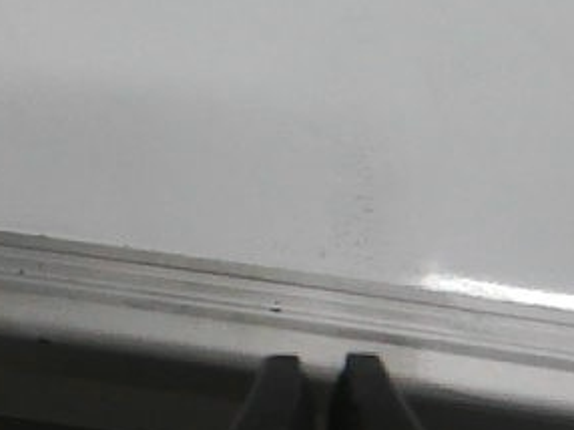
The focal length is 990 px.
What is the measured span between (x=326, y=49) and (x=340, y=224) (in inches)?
1.39

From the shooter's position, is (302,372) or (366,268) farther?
(366,268)

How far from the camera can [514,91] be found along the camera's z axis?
19.3cm

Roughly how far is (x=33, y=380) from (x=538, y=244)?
0.103 metres

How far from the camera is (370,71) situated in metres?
0.196

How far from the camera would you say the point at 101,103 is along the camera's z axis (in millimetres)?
201

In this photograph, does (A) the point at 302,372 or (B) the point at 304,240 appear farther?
(B) the point at 304,240

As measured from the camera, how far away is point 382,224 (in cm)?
19.6

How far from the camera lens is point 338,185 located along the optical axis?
19.7 centimetres

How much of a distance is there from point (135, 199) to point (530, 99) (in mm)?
81

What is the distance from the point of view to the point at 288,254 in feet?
0.648

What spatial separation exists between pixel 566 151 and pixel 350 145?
0.043 metres

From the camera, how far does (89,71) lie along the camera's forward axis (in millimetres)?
202

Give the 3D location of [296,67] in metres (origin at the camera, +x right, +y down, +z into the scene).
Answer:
(0.002, -0.030, 0.198)

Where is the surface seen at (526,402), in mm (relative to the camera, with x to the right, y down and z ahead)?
(46, 35, 190)

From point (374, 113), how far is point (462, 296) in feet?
0.131

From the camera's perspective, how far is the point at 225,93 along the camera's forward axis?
7.84 inches

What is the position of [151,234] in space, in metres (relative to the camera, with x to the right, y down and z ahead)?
(-0.027, 0.004, 0.200)

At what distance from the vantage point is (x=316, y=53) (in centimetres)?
19.7
